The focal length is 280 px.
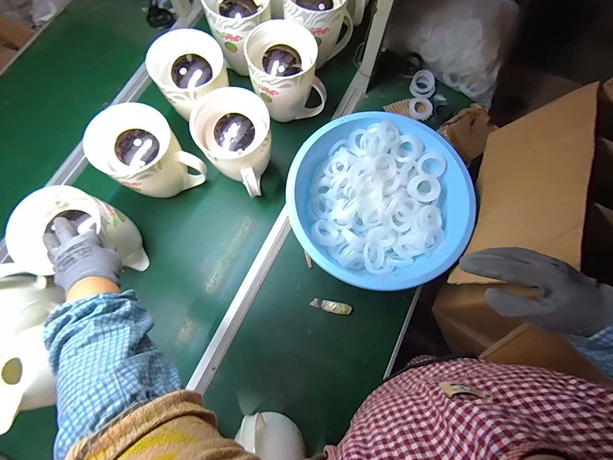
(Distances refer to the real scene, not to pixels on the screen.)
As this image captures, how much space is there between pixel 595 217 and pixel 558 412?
0.329m

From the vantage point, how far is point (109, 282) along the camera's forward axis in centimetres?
41.0

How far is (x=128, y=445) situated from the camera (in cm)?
23.3

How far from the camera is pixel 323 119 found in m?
0.771

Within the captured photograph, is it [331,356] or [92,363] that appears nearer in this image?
[92,363]

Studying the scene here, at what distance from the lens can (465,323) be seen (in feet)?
2.219

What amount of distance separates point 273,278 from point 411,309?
1.043 feet

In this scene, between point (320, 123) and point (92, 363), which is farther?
point (320, 123)

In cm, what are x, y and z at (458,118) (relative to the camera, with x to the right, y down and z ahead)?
(40.0, -29.2, 73.9)

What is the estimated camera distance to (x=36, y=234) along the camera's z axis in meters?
0.471

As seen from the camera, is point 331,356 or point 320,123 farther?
point 320,123

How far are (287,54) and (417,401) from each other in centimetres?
68.7

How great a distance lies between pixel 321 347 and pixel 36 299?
569 millimetres

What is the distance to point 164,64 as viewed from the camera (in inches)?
23.36

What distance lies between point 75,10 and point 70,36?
0.169 metres

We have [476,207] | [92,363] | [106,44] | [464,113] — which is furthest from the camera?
[106,44]

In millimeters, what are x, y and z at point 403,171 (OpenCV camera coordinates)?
(217, -131, 631)

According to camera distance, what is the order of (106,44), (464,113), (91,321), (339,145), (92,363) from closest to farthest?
(92,363)
(91,321)
(339,145)
(464,113)
(106,44)

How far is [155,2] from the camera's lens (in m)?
0.835

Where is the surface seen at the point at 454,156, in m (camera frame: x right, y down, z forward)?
(0.310, -0.153, 0.590)

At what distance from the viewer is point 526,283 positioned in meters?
0.311

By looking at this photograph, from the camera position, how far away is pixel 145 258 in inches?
25.71

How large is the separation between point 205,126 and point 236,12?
0.335 m
